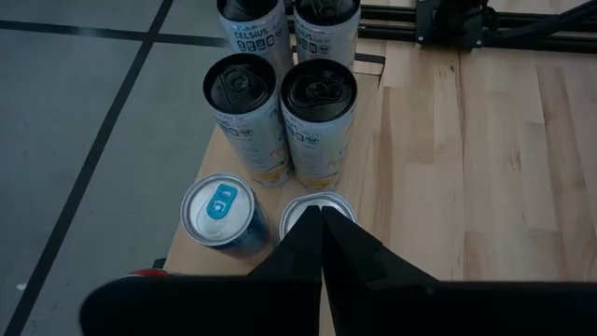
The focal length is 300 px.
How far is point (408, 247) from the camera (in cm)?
45.8
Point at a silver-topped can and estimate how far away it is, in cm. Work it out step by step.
Location: (222, 217)
Edge pixels: (189, 235), (257, 202)
Size in the image = sqrt((257 - 189)^2 + (235 - 202)^2) = 76 px
True size ≈ 5.0 cm
Depth = focal length * true size / size in the image = 300 * 5.0 / 76 = 19.7 cm
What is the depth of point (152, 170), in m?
1.474
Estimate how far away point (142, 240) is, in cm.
134.6
